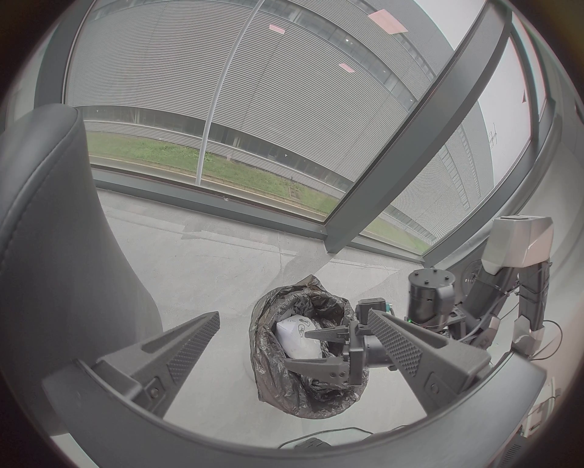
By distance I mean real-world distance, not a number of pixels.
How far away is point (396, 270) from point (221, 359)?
122.0 cm

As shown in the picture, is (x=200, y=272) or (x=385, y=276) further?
(x=385, y=276)

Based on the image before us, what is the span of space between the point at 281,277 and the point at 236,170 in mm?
435

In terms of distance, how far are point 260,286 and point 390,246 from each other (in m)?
1.06

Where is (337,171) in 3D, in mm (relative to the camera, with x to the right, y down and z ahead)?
(187, -268, 622)

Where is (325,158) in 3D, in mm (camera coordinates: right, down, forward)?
(127, -300, 573)

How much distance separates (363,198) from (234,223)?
54.2cm

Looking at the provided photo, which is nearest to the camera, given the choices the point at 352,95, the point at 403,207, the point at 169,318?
the point at 169,318

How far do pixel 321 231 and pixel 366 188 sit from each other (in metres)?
0.30

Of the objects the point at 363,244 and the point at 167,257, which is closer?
the point at 167,257

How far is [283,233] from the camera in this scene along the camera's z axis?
2.323ft

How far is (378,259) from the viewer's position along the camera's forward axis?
1.00 meters

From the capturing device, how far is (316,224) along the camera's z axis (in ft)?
2.63

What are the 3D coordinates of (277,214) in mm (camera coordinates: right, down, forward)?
(-67, -97, 707)

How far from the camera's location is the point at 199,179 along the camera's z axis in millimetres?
545

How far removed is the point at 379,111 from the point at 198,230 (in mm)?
774

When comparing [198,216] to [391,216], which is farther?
[391,216]

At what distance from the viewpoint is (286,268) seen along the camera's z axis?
1.967ft

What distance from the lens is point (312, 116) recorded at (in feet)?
1.44

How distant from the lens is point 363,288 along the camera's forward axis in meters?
0.75

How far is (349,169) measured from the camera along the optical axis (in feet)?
2.03

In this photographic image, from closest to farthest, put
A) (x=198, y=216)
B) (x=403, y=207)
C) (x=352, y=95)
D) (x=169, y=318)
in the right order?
(x=169, y=318), (x=352, y=95), (x=198, y=216), (x=403, y=207)

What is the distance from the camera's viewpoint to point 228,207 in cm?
58.8
